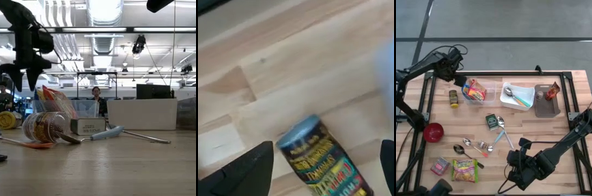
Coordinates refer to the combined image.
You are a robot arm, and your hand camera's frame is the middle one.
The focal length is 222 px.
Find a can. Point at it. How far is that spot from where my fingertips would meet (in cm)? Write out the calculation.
Where the fingertips would meet: at (327, 149), depth ~ 11.0 cm
Can: at (327, 175), depth ~ 19.8 cm
Forward = object depth - fingertip depth = 19.8 - 11.0 = 8.8 cm
Right of the fingertips ~ 0.8 cm
Down from the fingertips ~ 3.9 cm
Distance = sqrt(forward**2 + right**2 + down**2) = sqrt(8.8**2 + 0.8**2 + 3.9**2) = 9.7 cm
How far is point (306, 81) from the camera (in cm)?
22.2
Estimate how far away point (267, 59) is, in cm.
21.8
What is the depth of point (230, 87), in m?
0.225
